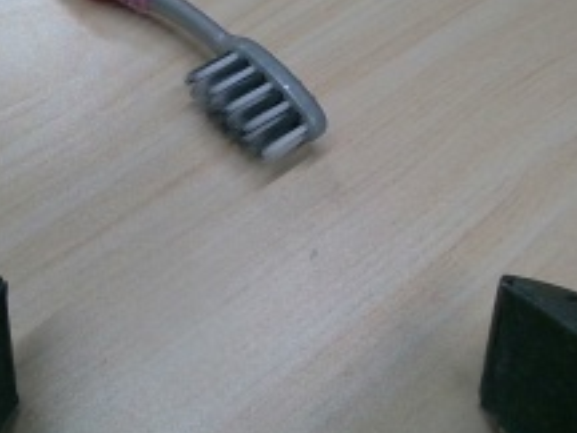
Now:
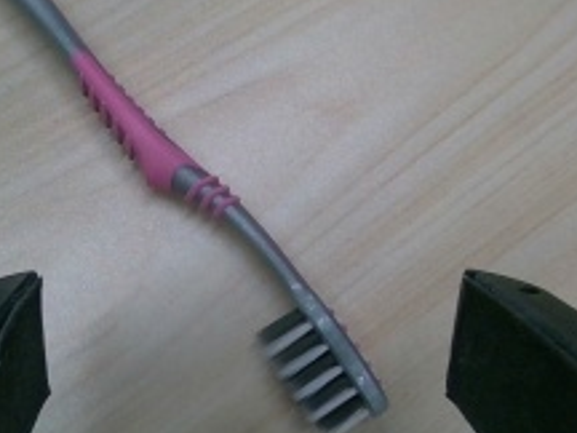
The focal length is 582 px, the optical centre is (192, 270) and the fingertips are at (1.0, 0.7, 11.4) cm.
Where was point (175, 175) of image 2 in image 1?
out of view
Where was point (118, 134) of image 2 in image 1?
out of view
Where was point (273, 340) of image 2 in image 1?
[199, 71]
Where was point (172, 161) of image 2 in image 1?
out of view
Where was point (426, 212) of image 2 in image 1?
[347, 8]
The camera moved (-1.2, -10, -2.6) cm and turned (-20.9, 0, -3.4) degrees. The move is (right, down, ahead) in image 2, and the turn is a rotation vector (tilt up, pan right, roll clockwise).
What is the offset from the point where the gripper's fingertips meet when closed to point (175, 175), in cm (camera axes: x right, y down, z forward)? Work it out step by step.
Match in image 1: out of view, so can't triangulate
Depth by eye ~ 13.6 cm
Right of the camera = (x - centre x) * depth / focal length = (175 - 192) * 13.6 / 582 = -0.4 cm
Down from the camera = (y - centre y) * depth / focal length = (175 - 270) * 13.6 / 582 = -2.2 cm
Offset = (right, down, depth) - fingertips = (-0.4, -2.2, 13.6) - (1.0, 0.7, 11.4) = (-1.4, -2.9, 2.2) cm
Is that point where the fingertips would close? no
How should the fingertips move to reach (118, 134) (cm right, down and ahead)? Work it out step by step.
Match in image 1: out of view, so can't triangulate
Depth by eye ~ 14.0 cm
Right of the camera = (x - centre x) * depth / focal length = (118 - 192) * 14.0 / 582 = -1.8 cm
Down from the camera = (y - centre y) * depth / focal length = (134 - 270) * 14.0 / 582 = -3.3 cm
Offset = (right, down, depth) - fingertips = (-1.8, -3.3, 14.0) - (1.0, 0.7, 11.4) = (-2.8, -4.0, 2.6) cm
Is that point where the fingertips would close? no
